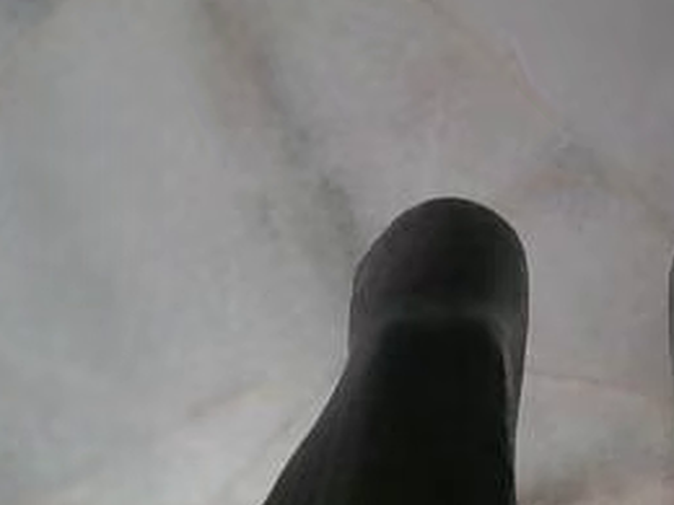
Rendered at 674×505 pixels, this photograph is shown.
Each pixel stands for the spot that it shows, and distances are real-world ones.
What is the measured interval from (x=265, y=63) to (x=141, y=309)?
0.566 ft

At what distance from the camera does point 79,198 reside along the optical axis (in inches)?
27.52

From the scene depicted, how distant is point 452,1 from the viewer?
2.032 ft

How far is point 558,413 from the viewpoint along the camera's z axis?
614 mm

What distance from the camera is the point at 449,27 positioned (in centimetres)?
62.1

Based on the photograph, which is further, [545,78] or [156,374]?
[156,374]

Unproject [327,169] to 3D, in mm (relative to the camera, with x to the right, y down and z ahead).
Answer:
(-4, -51, 648)

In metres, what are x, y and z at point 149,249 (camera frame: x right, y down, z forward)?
(-0.114, -0.002, 0.686)

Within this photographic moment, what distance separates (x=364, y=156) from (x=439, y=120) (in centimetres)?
5.1

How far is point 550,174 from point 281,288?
0.589 feet

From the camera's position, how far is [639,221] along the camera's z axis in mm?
595

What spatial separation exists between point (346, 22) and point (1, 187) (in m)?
0.25

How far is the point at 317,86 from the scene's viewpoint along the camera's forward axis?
0.65m

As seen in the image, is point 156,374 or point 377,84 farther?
point 156,374

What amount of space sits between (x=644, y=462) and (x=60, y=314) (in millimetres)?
375

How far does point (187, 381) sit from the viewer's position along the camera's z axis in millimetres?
683

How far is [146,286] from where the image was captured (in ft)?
2.26

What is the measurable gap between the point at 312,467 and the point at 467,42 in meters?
0.57

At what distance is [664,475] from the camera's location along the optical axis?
59.8cm

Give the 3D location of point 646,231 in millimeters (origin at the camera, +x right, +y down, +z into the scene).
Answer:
(179, -12, 593)
